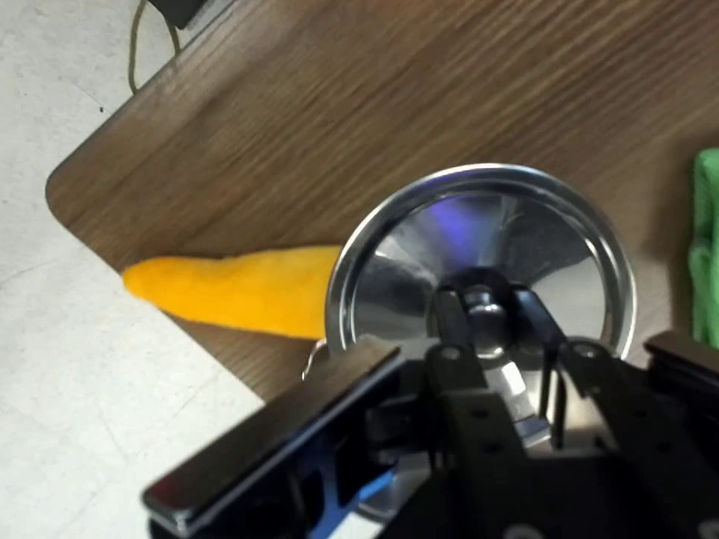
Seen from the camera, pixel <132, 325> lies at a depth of 40.5 in.
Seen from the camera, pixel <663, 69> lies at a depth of 8.2 in.
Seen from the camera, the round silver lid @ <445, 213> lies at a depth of 6.5 in.
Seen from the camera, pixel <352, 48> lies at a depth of 8.4 in.
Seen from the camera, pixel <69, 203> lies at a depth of 9.6 in.
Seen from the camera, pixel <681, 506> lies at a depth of 3.0 in.
